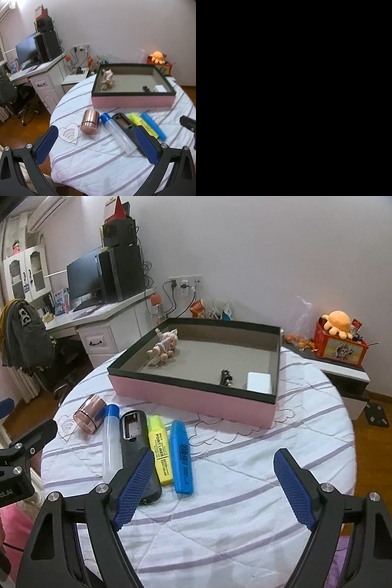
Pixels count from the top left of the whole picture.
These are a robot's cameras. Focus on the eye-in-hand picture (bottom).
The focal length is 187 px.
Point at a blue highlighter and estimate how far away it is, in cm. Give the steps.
Location: (182, 457)
Endpoints: (171, 459), (191, 457)
Size in the image = √((191 − 171)² + (459 − 457)²) = 20 px
Actual size ≈ 2.4 cm
Depth = focal length × actual size / size in the image = 187 × 2.4 / 20 = 22.4 cm
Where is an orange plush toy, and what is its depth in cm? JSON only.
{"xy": [339, 322], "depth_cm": 79.1}
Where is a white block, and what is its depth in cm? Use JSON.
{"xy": [258, 382], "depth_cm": 28.1}
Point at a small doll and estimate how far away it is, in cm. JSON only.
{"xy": [164, 344], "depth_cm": 36.0}
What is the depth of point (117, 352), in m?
0.941
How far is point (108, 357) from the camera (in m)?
0.973
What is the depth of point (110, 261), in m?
0.715
